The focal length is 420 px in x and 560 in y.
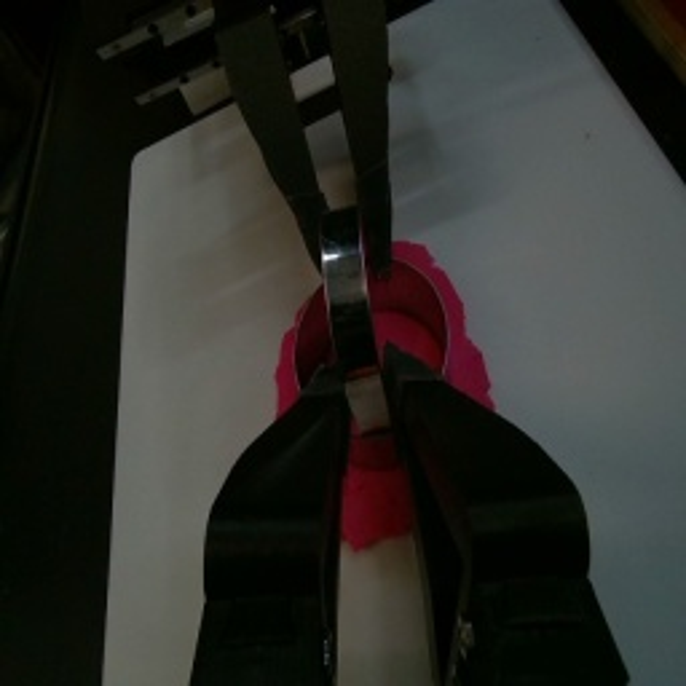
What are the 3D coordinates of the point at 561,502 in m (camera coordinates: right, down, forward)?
(0.038, 0.021, 0.072)

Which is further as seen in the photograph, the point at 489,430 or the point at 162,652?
the point at 162,652

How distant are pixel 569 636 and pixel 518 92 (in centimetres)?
24.5

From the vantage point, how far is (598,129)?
225mm

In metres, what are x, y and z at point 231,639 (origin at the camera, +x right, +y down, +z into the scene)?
(-0.017, 0.035, 0.067)

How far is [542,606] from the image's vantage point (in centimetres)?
6.8

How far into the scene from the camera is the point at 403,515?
0.518 ft

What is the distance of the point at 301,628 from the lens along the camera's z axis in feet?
0.22

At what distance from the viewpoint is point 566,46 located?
25.0 cm

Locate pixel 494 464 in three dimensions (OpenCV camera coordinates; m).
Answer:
(0.030, 0.018, 0.082)

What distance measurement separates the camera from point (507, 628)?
6.6 centimetres

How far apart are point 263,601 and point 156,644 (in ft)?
0.52

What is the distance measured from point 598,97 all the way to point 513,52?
57 millimetres

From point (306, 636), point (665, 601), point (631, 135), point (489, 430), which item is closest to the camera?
point (306, 636)

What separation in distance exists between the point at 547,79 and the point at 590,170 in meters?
0.06

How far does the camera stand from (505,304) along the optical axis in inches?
8.09

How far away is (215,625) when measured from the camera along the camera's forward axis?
0.07 meters

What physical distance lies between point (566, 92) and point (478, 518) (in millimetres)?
238

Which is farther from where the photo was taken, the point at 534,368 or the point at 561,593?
the point at 534,368

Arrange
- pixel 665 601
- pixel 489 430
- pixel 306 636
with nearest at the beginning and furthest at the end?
pixel 306 636 < pixel 489 430 < pixel 665 601

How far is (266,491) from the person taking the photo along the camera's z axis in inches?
3.10

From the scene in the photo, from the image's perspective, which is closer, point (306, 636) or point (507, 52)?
point (306, 636)

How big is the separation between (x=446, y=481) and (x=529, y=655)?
27 millimetres
